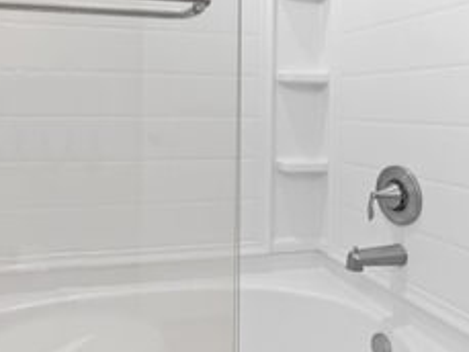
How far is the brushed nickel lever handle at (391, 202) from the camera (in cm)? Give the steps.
Edges: (366, 208), (408, 193)
True size ≈ 12.4 cm
Size in the image = √((408 − 366)² + (208 − 193)²) = 45 px
Focal length ≈ 530 px
Distance = focal length × true size ÷ size in the image = 530 × 12.4 ÷ 45 = 146.0 cm
